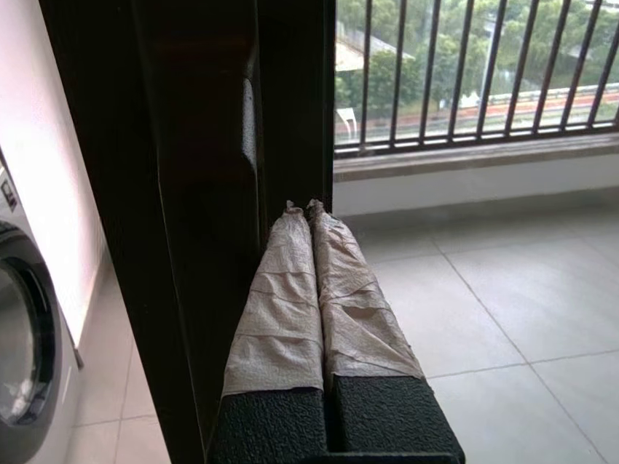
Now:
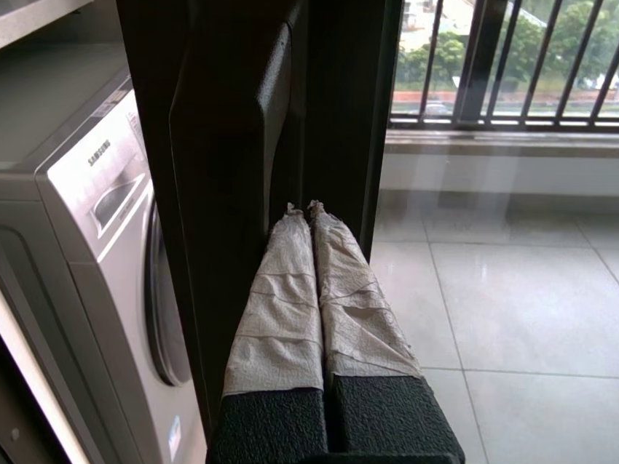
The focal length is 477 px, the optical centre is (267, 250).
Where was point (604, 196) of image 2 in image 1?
[447, 205]
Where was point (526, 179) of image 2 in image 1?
[377, 198]
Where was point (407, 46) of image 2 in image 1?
hidden
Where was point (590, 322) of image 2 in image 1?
[444, 323]
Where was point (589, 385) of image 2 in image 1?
[446, 382]
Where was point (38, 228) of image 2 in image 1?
out of view
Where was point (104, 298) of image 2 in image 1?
out of view
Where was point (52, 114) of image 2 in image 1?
out of view
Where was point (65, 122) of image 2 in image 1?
out of view
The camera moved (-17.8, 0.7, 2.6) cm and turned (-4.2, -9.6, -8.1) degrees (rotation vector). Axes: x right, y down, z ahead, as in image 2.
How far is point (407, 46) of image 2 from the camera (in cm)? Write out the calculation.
In image 1: hidden, so can't triangulate
Depth by eye ≈ 159.4 cm
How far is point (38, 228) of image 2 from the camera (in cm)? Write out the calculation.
In image 1: out of view, so can't triangulate
Depth by eye ≈ 52.1 cm
